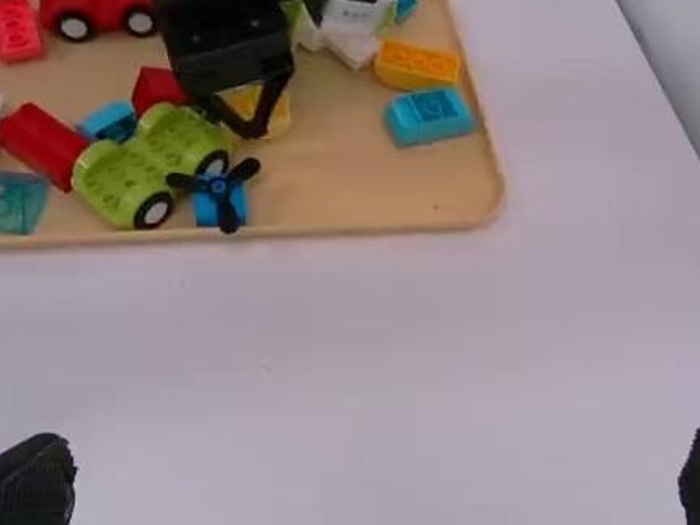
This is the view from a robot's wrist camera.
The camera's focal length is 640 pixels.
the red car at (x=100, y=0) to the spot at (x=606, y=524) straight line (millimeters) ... 495
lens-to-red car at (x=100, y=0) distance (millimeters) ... 485
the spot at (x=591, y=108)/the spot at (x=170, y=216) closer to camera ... spot at (x=170, y=216)
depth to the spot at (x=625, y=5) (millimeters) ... 629
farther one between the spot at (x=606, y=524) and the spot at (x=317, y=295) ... spot at (x=317, y=295)
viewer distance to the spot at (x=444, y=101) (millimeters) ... 474
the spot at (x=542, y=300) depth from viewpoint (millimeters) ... 416
